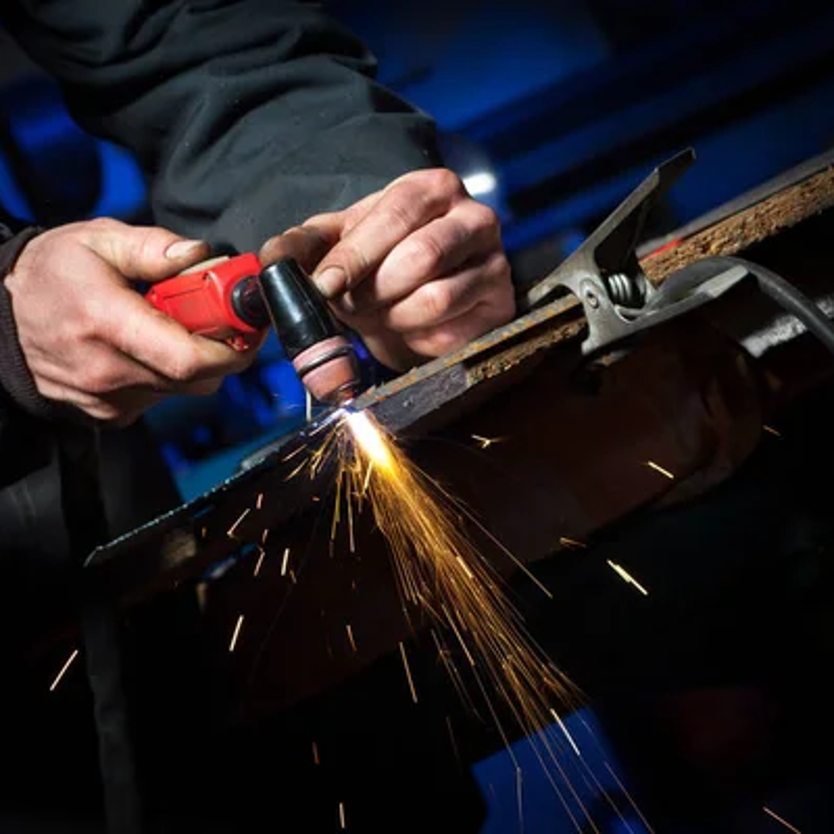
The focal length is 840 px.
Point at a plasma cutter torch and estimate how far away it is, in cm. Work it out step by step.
Position in the image: (261, 307)
Opposite edges: (169, 278), (357, 365)
Apparent size = √((357 - 169)² + (365 - 278)²) = 207 px
Actual size ≈ 8.5 cm
Distance = focal length × actual size / apparent size = 840 × 8.5 / 207 = 34.5 cm
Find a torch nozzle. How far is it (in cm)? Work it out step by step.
Position in the image: (309, 334)
Opposite edges: (274, 263), (347, 401)
Apparent size = √((347 - 274)² + (401 - 263)²) = 156 px
Actual size ≈ 6.3 cm
Distance = focal length × actual size / apparent size = 840 × 6.3 / 156 = 33.9 cm
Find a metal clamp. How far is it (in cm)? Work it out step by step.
Position in the image: (626, 276)
Opposite edges: (582, 342), (693, 161)
Apparent size = √((693 - 582)² + (342 - 161)²) = 212 px
Actual size ≈ 9.3 cm
Distance = focal length × actual size / apparent size = 840 × 9.3 / 212 = 36.8 cm
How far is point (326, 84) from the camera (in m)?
0.555
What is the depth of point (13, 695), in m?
0.531
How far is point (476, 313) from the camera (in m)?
0.432
